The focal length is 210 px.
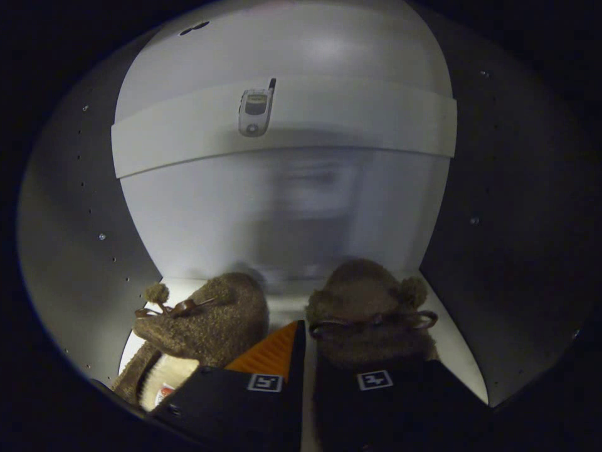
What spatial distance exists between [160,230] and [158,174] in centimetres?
7.2

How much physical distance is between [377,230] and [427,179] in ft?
0.246

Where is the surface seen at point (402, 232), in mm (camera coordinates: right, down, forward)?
(103, 7, 191)

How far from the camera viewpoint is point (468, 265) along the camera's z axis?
0.134 metres

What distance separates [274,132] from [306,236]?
110 mm

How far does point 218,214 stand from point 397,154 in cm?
16.6

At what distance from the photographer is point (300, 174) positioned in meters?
0.159

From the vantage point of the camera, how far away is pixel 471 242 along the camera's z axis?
0.131 m

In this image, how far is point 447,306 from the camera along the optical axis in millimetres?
161

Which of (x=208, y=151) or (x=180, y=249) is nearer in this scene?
(x=208, y=151)

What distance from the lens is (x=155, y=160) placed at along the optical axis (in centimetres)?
14.5

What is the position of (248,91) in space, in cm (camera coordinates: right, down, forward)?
(-4.3, -11.7, 12.1)

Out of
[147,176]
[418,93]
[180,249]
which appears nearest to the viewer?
[418,93]

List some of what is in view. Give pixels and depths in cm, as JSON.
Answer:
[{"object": "pale cabinet shelf", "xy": [350, 125], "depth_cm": 13.6}, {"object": "phone", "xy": [256, 112], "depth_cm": 13.1}]

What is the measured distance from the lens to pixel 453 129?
0.127 meters

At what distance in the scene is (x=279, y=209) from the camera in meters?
0.177

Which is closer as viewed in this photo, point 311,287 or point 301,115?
point 301,115

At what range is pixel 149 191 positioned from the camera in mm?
161
